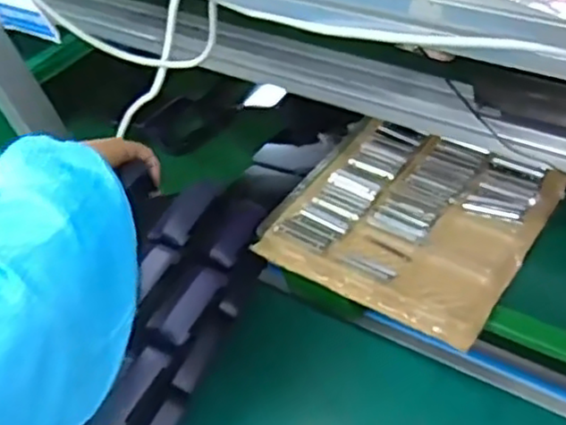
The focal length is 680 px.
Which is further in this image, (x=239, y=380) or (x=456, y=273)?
(x=239, y=380)

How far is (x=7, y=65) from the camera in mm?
894

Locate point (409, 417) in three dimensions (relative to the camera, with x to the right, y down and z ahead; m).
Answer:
(0.129, 0.204, 0.687)

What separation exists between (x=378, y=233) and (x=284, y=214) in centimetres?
11.0

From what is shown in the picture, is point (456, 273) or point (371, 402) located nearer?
point (456, 273)

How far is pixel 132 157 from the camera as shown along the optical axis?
79.3cm

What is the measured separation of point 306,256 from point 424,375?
17.2 centimetres

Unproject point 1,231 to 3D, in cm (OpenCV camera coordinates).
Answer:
(-19.8, 1.1, 56.4)

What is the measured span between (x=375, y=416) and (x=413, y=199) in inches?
8.71

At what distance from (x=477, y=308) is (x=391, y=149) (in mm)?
238

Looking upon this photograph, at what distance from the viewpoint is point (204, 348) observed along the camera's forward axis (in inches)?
28.91

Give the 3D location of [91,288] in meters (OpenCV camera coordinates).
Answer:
(-0.138, 0.056, 0.576)

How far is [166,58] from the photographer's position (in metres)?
0.746

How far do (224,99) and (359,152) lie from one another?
1.214 ft

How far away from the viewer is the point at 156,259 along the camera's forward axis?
2.230 feet

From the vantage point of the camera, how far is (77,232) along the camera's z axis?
23.24 inches

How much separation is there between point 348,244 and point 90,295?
239 millimetres

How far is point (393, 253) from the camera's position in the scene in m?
0.664

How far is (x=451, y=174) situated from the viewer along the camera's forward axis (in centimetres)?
71.4

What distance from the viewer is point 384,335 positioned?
0.730 meters
